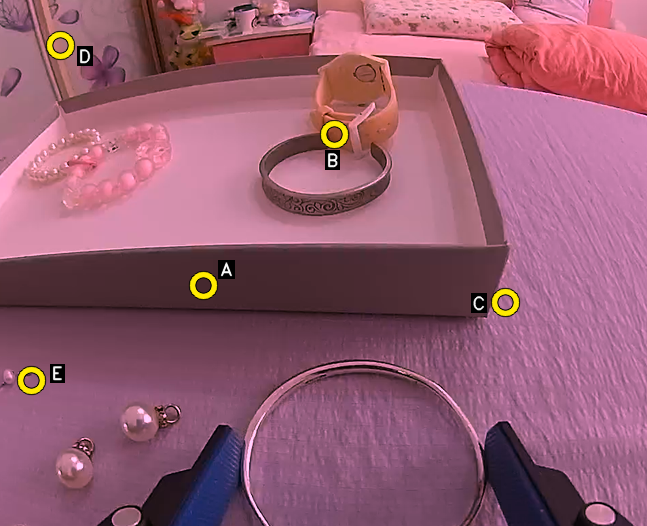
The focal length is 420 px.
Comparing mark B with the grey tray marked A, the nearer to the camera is the grey tray marked A.
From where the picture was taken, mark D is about 118.6 cm away.
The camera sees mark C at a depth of 14.9 cm.
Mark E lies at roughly 14.0 cm from the camera.
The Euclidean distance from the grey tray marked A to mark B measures 12.4 cm.
